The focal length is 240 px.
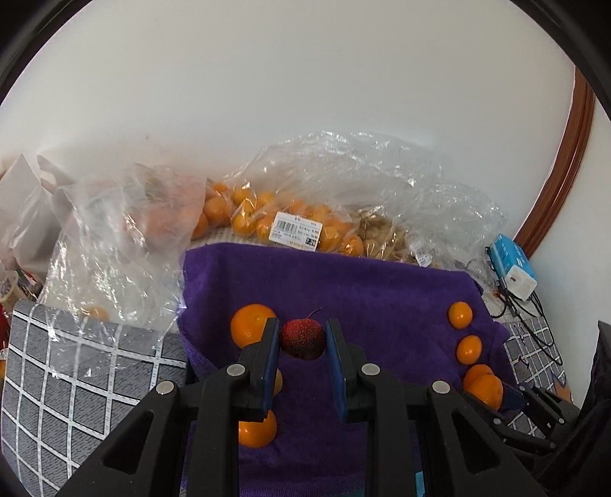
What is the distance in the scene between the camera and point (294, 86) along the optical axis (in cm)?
24.5

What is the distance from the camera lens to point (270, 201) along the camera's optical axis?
0.276m

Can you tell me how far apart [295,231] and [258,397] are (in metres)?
0.219

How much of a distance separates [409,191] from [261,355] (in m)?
0.315

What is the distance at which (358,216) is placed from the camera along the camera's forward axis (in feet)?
1.021

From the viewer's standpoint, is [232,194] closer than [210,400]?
No

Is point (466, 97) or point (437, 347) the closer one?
point (437, 347)

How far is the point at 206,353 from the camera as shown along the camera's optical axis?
0.145m

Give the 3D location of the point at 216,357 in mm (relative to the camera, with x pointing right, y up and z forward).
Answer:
(-62, -67, 153)

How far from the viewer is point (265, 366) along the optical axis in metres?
0.080

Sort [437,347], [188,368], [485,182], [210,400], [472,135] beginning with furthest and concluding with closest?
[485,182], [472,135], [437,347], [188,368], [210,400]

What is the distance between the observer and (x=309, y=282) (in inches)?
9.23

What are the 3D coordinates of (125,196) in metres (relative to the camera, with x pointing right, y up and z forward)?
(-0.179, 0.069, 0.181)

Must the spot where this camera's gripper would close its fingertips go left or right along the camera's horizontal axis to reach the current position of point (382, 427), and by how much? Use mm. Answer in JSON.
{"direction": "right", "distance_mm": 22}

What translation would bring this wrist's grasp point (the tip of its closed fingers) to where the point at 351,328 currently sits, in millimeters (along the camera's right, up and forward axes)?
(47, -26, 85)

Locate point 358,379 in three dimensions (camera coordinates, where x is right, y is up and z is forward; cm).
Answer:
(2.0, -4.0, 7.4)

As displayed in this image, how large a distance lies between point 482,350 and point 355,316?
18.0 centimetres

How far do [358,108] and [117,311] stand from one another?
37.3 cm

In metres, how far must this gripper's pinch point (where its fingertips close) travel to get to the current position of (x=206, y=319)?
0.078

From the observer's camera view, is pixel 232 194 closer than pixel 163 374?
No

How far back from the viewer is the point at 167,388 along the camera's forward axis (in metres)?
0.063

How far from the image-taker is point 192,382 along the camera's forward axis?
130 millimetres

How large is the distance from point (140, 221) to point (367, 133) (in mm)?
307

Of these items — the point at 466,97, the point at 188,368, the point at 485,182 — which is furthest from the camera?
the point at 485,182

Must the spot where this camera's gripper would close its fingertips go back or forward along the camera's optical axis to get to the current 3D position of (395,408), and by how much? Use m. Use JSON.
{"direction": "back", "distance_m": 0.074}

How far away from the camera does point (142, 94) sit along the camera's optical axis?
21.1cm

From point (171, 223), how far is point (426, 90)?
0.388m
